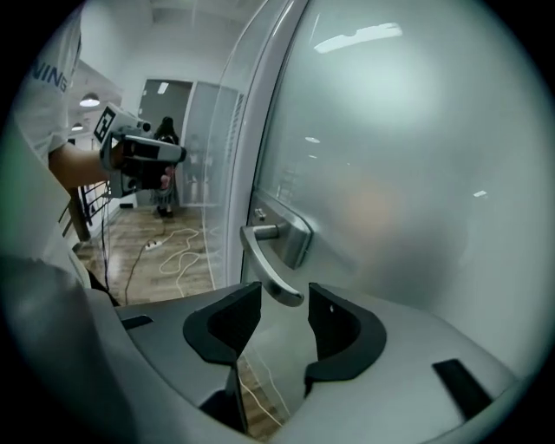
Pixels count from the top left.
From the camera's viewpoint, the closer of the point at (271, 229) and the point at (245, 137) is the point at (271, 229).
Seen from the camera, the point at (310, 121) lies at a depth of 15.3 centimeters.
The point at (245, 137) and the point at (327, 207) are 19.1 centimeters apart.
